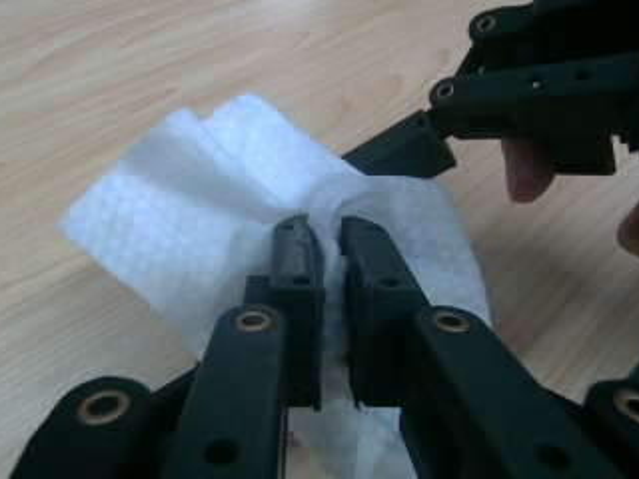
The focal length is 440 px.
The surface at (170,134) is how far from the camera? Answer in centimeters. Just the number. 9.2
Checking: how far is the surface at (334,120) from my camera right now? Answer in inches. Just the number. 9.3
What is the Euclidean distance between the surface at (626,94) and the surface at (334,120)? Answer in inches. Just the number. 5.9
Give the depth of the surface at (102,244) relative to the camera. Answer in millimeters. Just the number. 94
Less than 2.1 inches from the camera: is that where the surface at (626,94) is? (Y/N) N
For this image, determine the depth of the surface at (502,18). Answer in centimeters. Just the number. 12.6
